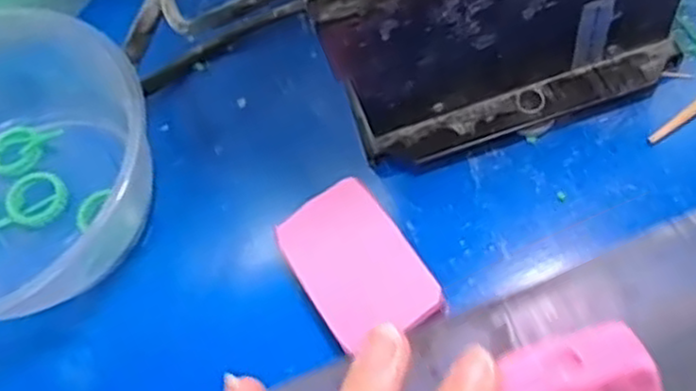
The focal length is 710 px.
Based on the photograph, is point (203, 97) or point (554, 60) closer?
point (554, 60)

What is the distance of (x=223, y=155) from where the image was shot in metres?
0.358

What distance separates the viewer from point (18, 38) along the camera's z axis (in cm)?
34.0

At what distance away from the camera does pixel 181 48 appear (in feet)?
1.228

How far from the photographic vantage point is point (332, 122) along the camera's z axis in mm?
354

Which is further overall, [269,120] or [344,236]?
[269,120]

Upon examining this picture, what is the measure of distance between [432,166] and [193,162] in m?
0.113

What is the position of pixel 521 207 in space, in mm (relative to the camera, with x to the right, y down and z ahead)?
(79, 6, 315)

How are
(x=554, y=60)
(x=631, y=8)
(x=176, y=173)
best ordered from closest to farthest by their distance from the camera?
(x=631, y=8)
(x=554, y=60)
(x=176, y=173)

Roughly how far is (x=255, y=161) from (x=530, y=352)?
0.206 meters

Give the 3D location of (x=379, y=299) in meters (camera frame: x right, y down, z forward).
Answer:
(0.014, 0.042, 0.297)

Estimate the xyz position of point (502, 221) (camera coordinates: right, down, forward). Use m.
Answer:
(0.070, 0.012, 0.315)

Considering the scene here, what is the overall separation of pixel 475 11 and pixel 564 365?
13.3 centimetres

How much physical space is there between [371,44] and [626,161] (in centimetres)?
13.7

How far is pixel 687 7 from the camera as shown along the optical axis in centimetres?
32.9

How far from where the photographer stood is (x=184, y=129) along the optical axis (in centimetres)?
36.7

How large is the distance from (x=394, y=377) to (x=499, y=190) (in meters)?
0.165

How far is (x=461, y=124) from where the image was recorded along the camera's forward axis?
319 millimetres

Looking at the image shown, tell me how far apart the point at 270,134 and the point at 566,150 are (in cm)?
14.3

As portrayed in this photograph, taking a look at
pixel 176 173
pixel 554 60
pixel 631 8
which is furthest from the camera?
pixel 176 173

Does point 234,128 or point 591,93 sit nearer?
point 591,93

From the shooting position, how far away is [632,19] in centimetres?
28.5

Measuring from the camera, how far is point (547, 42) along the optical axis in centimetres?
29.1
